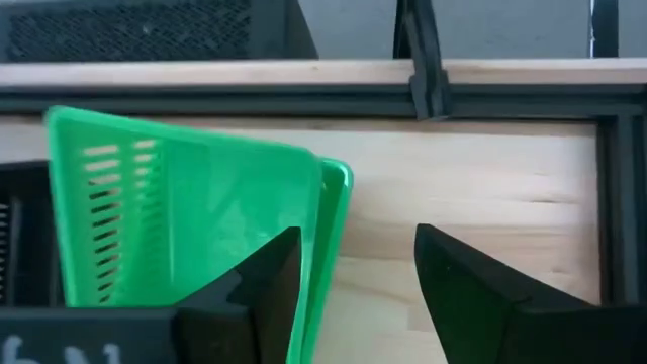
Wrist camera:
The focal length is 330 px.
Can you see if the black basket located at 30,271 is left of the fingertips?
(A) Yes (B) No
(A) Yes
gripper cam: up or down to line up with the black basket located at 30,271?
(A) up (B) down
(B) down
Compute the distance along the gripper's forward axis from the finger tips to the black basket located at 30,271.
(A) 125mm (B) 217mm
(A) 125mm
